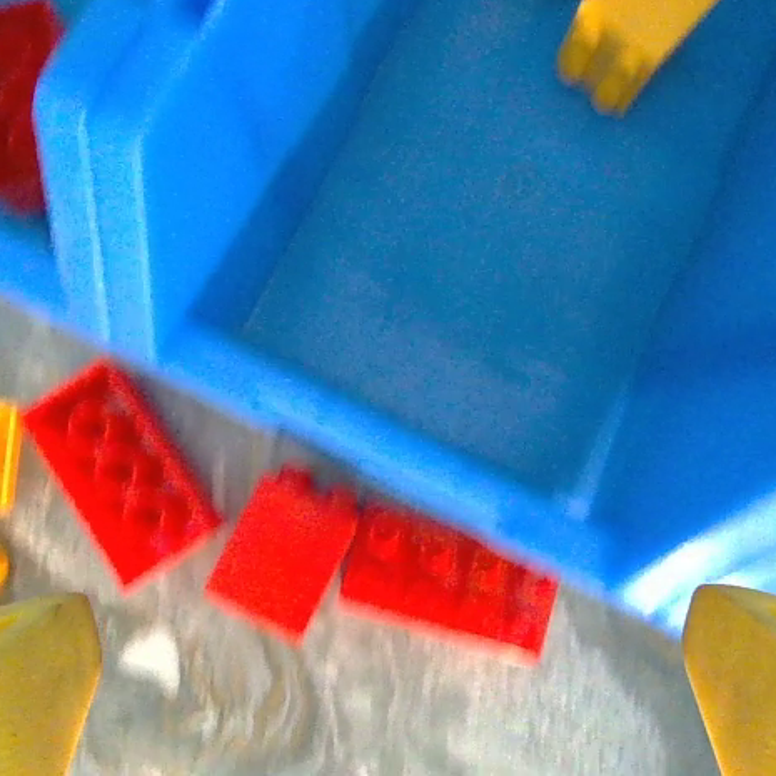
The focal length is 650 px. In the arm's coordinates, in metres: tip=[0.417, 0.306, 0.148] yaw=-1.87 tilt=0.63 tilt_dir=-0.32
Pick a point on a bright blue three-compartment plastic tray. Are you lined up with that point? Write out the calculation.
Bright blue three-compartment plastic tray: pixel (614, 342)
Spot straight below the gripper: (387, 558)
Offset right in the image ≈ 0.079 m
Offset up in the image ≈ 0.068 m
Image right, in the arm's axes = (cos(yaw), sin(yaw)) = (cos(-1.87), sin(-1.87)) = (-0.295, -0.956)
Image up, in the arm's axes = (-sin(yaw), cos(yaw)) = (0.956, -0.295)
Move = offset right × image right + offset up × image up = 0.079 × (-0.295, -0.956) + 0.068 × (0.956, -0.295) = (0.042, -0.096) m
New position = tip + move = (0.417, 0.306) + (0.042, -0.096) = (0.459, 0.210) m
Length of the move = √(0.042² + (-0.096)²) = 0.105 m
Lined up (within 0.02 m)? 0.105 ≥ 0.02, so no
